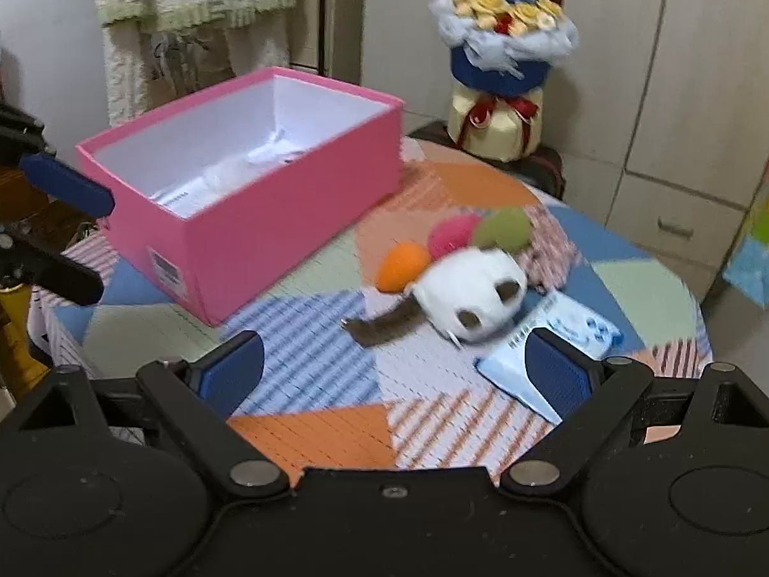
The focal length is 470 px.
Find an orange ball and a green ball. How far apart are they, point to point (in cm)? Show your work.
Orange ball: pixel (403, 265), depth ~ 40.1 cm
Green ball: pixel (505, 230), depth ~ 38.6 cm
Offset across the image ~ 8.9 cm
Depth offset = 40.1 - 38.6 = 1.5 cm
Distance = sqrt(offset across the image**2 + depth offset**2) = sqrt(8.9**2 + 1.5**2) = 9.0 cm
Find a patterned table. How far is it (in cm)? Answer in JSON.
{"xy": [318, 353], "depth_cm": 35.3}
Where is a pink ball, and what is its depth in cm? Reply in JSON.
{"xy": [454, 236], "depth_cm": 41.6}
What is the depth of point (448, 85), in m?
1.106
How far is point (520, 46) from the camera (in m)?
0.741
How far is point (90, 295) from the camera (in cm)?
16.5
